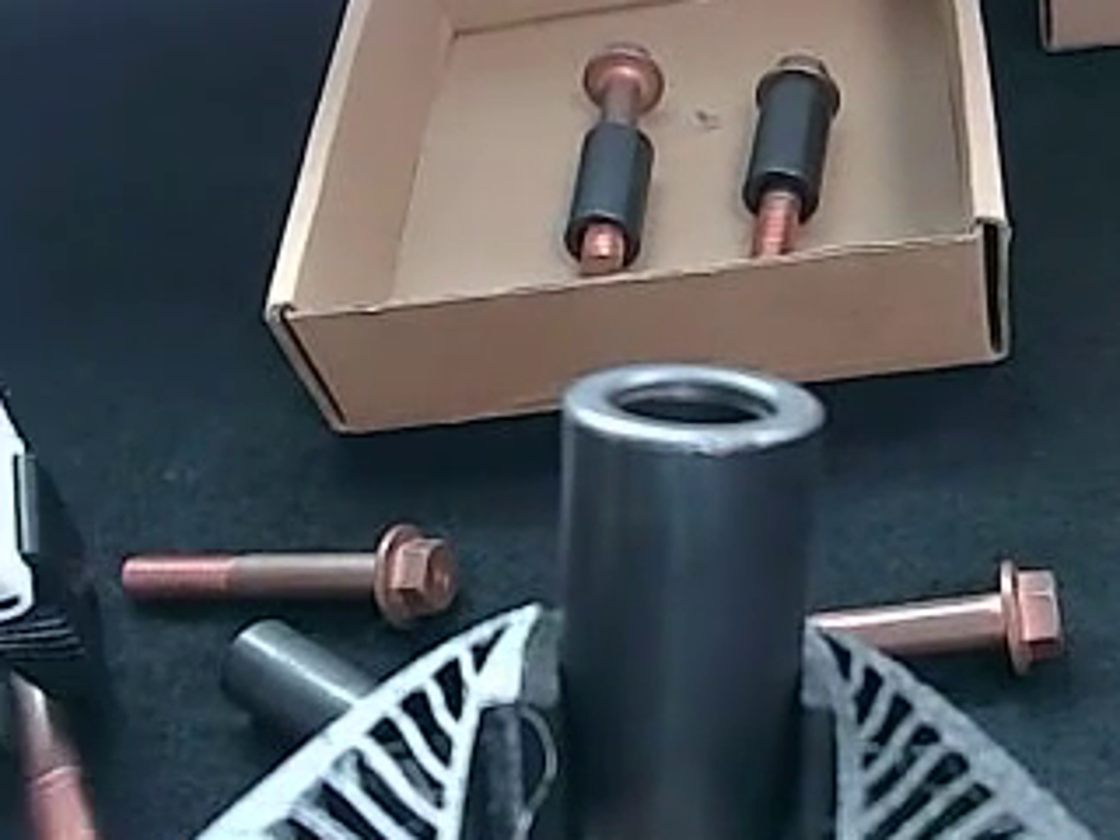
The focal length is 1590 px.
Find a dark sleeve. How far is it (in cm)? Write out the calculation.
Location: (694, 628)
Opposite edges: (565, 626), (803, 626)
Size in pixels = 803 - 565 = 238 px
Actual size ≈ 1.9 cm
Depth = focal length × actual size / size in pixels = 1590 × 1.9 / 238 = 12.7 cm
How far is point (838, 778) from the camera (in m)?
0.115
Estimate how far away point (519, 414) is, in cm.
35.0
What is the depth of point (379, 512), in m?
0.351
